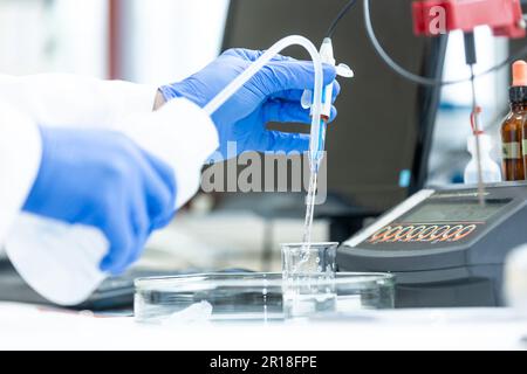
the petri dish at (248, 296) estimated length (inches) ... 6.7
true length of the syringe at (319, 131) (inches) ... 6.2
the blue nitrile glove at (255, 101)_width (inches) ... 3.3
